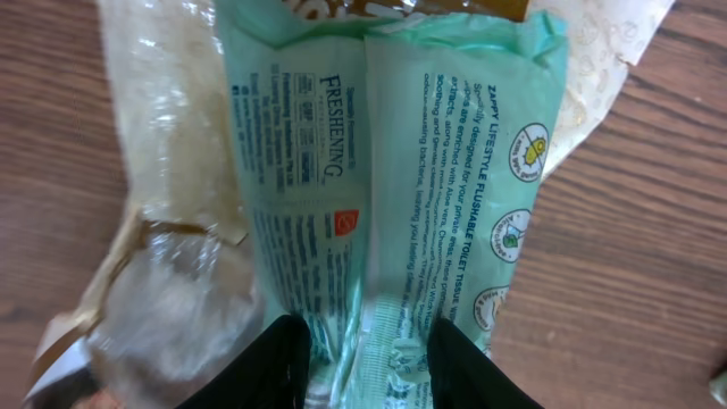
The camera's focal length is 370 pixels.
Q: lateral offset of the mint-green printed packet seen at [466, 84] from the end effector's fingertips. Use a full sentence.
The side-to-side move that centers the gripper on the mint-green printed packet seen at [466, 84] is 2.5 centimeters to the right.

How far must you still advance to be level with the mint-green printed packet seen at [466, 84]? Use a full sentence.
The along-axis distance from the fingertips to the mint-green printed packet seen at [466, 84] works out to 1.9 centimeters.

